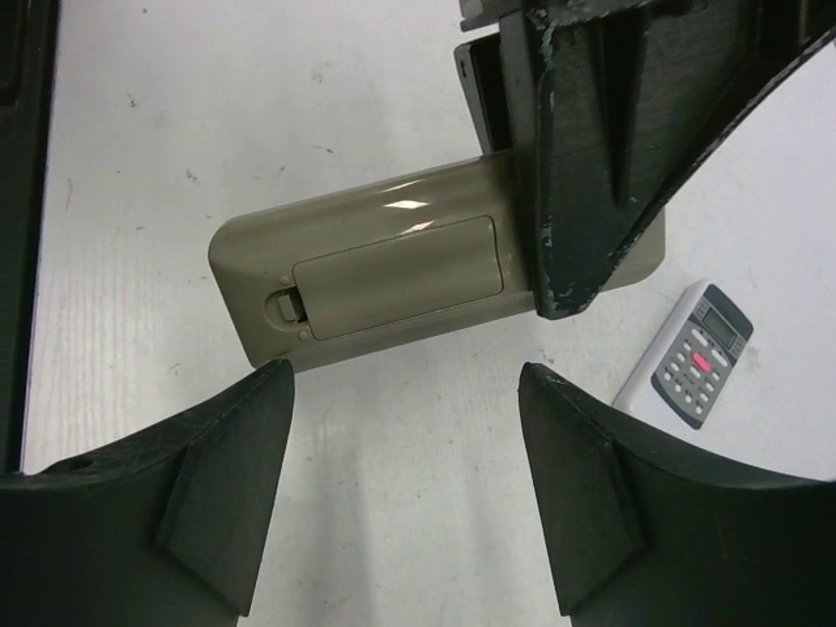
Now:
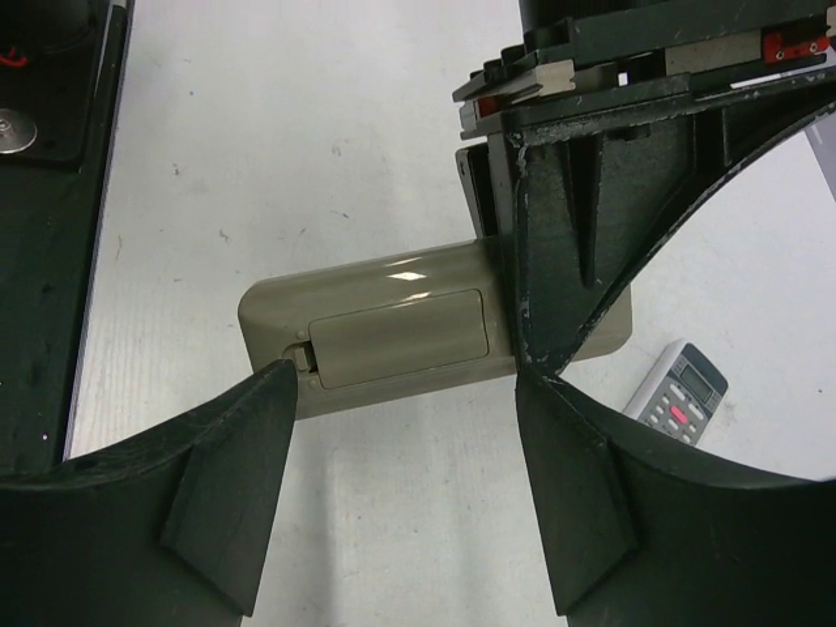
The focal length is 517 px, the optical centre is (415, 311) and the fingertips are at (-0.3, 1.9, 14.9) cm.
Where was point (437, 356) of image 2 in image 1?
[444, 296]
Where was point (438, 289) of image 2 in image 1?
[442, 218]
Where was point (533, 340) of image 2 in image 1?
[555, 272]
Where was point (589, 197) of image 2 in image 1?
[627, 95]
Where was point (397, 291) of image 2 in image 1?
[395, 223]
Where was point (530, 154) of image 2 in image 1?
[557, 39]
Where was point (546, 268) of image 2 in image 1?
[572, 186]
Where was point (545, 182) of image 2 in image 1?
[571, 77]
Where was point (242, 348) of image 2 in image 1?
[218, 301]
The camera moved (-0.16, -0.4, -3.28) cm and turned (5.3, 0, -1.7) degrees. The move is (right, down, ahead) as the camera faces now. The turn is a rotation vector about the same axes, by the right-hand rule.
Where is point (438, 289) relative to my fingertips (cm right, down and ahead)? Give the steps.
Match in image 1: (442, 218)
Lens distortion: small
Corrected for the turn = (442, 218) rotated by (-5.3, 0, 1.7) degrees = (444, 268)
Disparity in y = 268 - 289 = -21 px
Pixels from centre = 268 - 311 = -43 px
Depth = (focal length · move down - pixels from centre · move ahead) / disparity = (517 · (-0.4) - (-43) · (-3.28)) / (-21) = (-206.8 - 141.04) / (-21) = -347.84 / (-21) = 16.6 cm
Right of the camera = (x - centre x) · depth / focal length = (438 - 415) · 16.6 / 517 = 0.7 cm
Down from the camera = (y - centre y) · depth / focal length = (289 - 311) · 16.6 / 517 = -0.7 cm
Offset = (right, down, depth) - fingertips = (0.7, -0.7, 16.6) - (-0.3, 1.9, 14.9) = (1.0, -2.6, 1.7) cm
Between the fingers? no
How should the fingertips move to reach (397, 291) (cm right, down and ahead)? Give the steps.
Match in image 1: (395, 223)
Lens distortion: small
Corrected for the turn = (395, 223) rotated by (-5.3, 0, 1.7) degrees = (397, 271)
Disparity in y = 271 - 291 = -20 px
Pixels from centre = 271 - 311 = -40 px
Depth = (focal length · move down - pixels from centre · move ahead) / disparity = (517 · (-0.4) - (-40) · (-3.28)) / (-20) = (-206.8 - 131.2) / (-20) = -338 / (-20) = 16.9 cm
Right of the camera = (x - centre x) · depth / focal length = (397 - 415) · 16.9 / 517 = -0.6 cm
Down from the camera = (y - centre y) · depth / focal length = (291 - 311) · 16.9 / 517 = -0.7 cm
Offset = (right, down, depth) - fingertips = (-0.6, -0.7, 16.9) - (-0.3, 1.9, 14.9) = (-0.3, -2.6, 2.0) cm
Between the fingers? no
